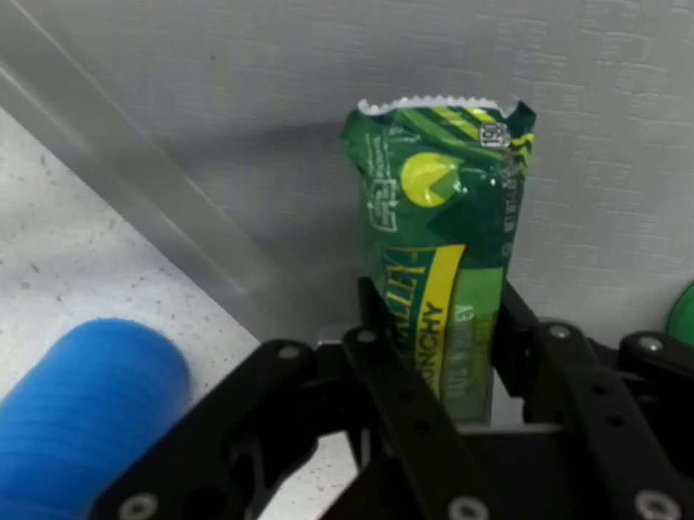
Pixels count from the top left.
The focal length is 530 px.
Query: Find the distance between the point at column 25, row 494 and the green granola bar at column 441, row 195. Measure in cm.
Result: 13.1 centimetres.
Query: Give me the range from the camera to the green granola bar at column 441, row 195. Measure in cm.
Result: 12.0 centimetres.
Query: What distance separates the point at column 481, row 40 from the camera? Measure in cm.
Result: 16.3 centimetres.
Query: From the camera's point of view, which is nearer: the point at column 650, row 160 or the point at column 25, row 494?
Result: The point at column 25, row 494.
